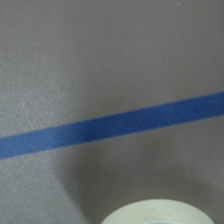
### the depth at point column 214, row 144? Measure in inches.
4.9 inches

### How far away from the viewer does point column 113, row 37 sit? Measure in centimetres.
10.6 centimetres

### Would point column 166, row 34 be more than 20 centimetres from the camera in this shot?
no

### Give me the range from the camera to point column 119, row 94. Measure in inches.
4.6 inches

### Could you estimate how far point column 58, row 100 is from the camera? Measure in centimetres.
12.0 centimetres

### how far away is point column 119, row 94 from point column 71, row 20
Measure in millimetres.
35 millimetres

